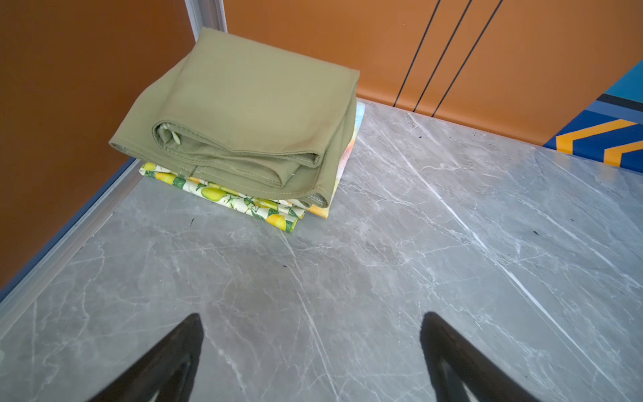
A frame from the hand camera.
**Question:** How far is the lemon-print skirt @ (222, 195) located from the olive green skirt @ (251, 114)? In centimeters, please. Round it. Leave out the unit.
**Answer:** 8

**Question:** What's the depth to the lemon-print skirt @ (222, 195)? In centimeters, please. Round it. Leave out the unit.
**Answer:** 23

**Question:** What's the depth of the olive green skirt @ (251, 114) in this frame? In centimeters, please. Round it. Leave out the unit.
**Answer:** 23

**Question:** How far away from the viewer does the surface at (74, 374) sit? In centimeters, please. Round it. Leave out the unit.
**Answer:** 16

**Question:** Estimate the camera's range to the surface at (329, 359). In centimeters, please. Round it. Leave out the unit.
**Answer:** 18

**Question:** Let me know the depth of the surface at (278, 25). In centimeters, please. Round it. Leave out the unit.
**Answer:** 37

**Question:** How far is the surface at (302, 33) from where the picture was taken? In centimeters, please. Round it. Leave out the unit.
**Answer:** 37

